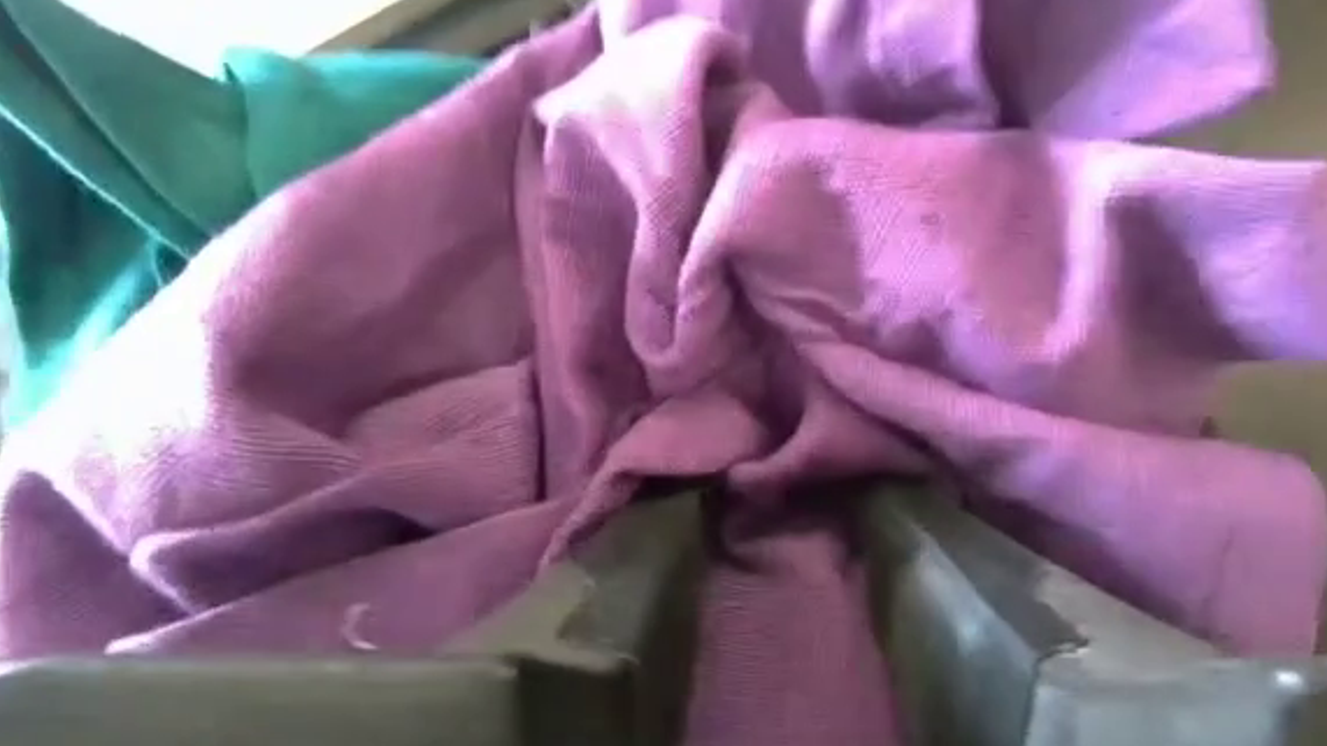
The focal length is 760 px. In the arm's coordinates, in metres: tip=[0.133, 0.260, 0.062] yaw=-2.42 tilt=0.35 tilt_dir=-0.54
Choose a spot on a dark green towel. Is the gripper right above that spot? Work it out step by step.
Dark green towel: at (112, 163)
Where the gripper would land: (791, 509)
Error right in the picture ≈ -0.105 m
Error up in the picture ≈ 0.053 m
Picture right, in the arm's axes = (cos(yaw), sin(yaw)) = (cos(-2.42), sin(-2.42)) = (-0.751, -0.661)
Picture up, in the arm's axes = (-sin(yaw), cos(yaw)) = (0.661, -0.751)
Move = error right × picture right + error up × picture up = -0.105 × (-0.751, -0.661) + 0.053 × (0.661, -0.751) = (0.114, 0.030) m
New position = tip + move = (0.133, 0.260) + (0.114, 0.030) = (0.247, 0.290) m
Length of the move = √(0.114² + 0.030²) = 0.118 m
Lined up (within 0.02 m)? 0.118 ≥ 0.02, so no
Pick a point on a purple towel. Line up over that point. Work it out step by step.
Purple towel: at (902, 256)
Where the gripper would land: (791, 509)
Error right in the picture ≈ 0.013 m
Error up in the picture ≈ 0.033 m
Picture right, in the arm's axes = (cos(yaw), sin(yaw)) = (cos(-2.42), sin(-2.42)) = (-0.751, -0.661)
Picture up, in the arm's axes = (-sin(yaw), cos(yaw)) = (0.661, -0.751)
Move = error right × picture right + error up × picture up = 0.013 × (-0.751, -0.661) + 0.033 × (0.661, -0.751) = (0.012, -0.033) m
New position = tip + move = (0.133, 0.260) + (0.012, -0.033) = (0.145, 0.227) m
Length of the move = √(0.012² + (-0.033)²) = 0.035 m
Lined up before moving (within 0.02 m)? 0.035 ≥ 0.02, so no
